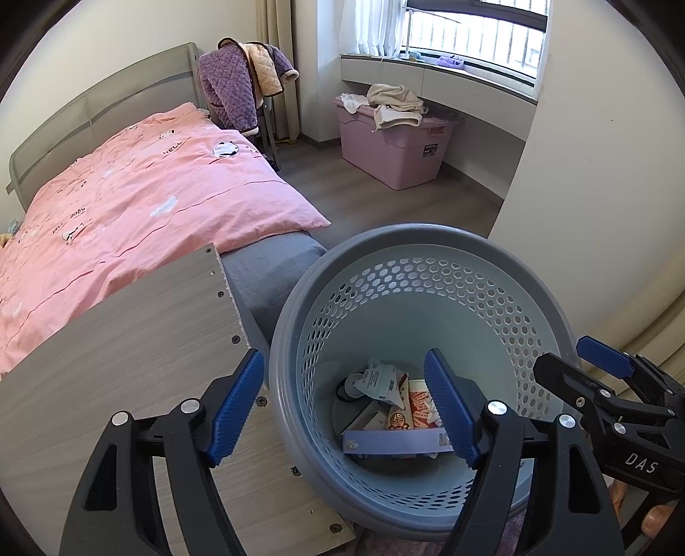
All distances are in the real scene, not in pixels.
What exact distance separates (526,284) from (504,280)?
25 millimetres

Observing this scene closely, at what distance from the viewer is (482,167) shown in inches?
54.39

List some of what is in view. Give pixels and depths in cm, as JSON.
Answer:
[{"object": "pink quilt", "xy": [141, 192], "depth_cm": 52.6}, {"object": "pale wooden board", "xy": [128, 342], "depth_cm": 19.3}, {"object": "pink storage bin", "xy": [394, 145], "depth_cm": 122.4}, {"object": "bed", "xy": [266, 273], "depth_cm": 42.5}]

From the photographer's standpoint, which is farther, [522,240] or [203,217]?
[522,240]

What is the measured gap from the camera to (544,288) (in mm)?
200

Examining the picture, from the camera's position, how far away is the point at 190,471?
0.147ft

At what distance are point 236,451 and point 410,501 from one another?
0.450 feet

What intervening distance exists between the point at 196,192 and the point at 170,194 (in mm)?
89

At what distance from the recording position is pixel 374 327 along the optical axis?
32.1cm

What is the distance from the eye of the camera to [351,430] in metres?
0.336

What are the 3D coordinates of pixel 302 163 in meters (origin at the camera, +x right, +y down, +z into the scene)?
(-0.290, -0.905, 1.674)

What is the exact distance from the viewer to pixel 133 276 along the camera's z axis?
35.6cm

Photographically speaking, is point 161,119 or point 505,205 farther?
point 161,119

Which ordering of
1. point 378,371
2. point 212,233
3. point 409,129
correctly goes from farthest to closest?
1. point 409,129
2. point 212,233
3. point 378,371

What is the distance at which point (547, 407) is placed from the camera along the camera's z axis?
0.561ft

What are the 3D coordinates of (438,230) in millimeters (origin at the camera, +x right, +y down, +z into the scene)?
(90, -59, 235)

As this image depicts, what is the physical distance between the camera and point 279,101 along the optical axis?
160.4cm

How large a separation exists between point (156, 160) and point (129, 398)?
88.0cm
